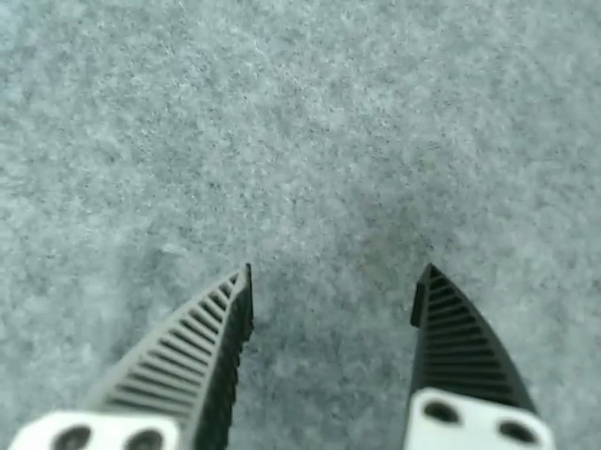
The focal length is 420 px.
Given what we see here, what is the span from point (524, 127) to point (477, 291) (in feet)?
0.216

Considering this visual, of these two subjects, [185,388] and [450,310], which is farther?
[450,310]

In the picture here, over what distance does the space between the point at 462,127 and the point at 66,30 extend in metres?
0.137

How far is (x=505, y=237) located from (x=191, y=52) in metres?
0.127

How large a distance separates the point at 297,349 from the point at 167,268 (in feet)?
0.156

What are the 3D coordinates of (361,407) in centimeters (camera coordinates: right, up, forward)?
(2.0, -5.7, 13.6)

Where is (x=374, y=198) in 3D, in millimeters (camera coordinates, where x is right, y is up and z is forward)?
(26, 11, 146)

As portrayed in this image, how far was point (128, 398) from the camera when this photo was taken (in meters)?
0.079

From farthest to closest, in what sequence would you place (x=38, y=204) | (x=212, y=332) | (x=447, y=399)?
(x=38, y=204) → (x=212, y=332) → (x=447, y=399)

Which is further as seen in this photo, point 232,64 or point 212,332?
point 232,64

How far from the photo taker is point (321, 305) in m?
0.137

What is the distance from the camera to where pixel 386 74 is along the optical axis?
0.154m

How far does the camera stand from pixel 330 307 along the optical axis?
5.43 inches

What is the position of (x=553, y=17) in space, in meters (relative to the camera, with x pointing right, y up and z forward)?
(0.103, 0.086, 0.171)

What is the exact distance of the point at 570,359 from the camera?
0.503ft

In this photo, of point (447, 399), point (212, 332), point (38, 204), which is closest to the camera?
point (447, 399)

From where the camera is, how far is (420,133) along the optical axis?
0.153 m

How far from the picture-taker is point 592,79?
0.171 m

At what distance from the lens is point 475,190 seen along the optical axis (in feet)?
0.506

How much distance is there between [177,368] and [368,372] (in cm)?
7.2

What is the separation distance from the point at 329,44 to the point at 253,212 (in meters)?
0.066

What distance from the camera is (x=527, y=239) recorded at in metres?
0.156
